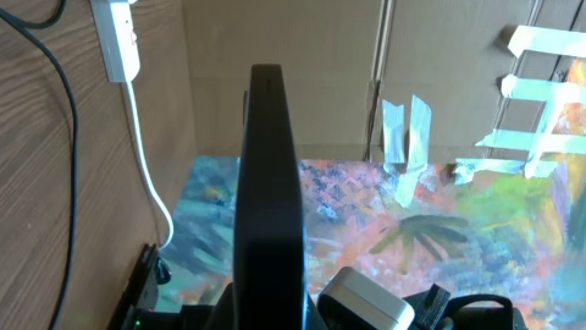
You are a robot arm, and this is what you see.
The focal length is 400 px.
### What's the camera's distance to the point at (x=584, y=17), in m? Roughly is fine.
0.89 m

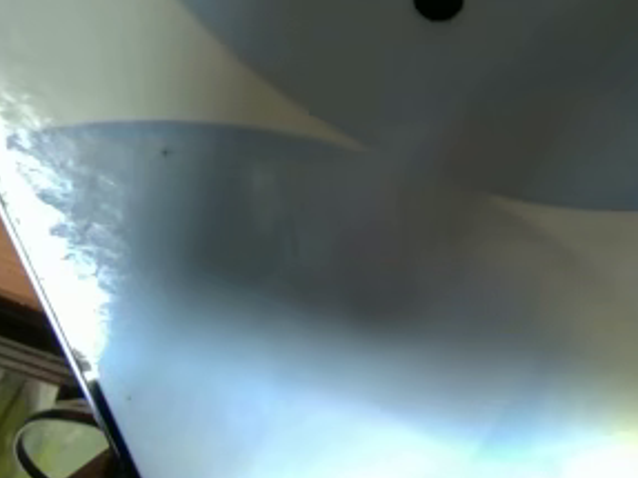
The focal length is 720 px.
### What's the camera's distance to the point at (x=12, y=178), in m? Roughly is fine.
0.07 m

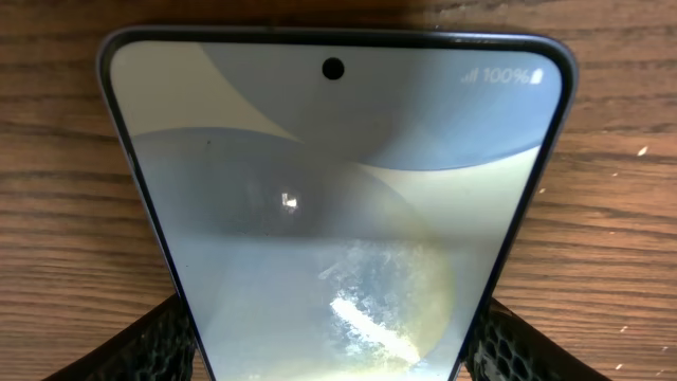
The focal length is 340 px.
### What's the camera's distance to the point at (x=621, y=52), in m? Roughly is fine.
0.06 m

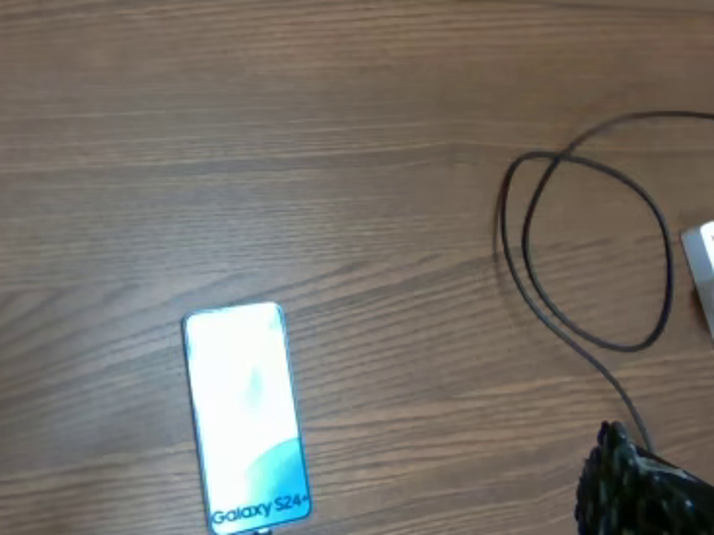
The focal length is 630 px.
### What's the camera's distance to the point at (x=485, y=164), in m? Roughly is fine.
0.61 m

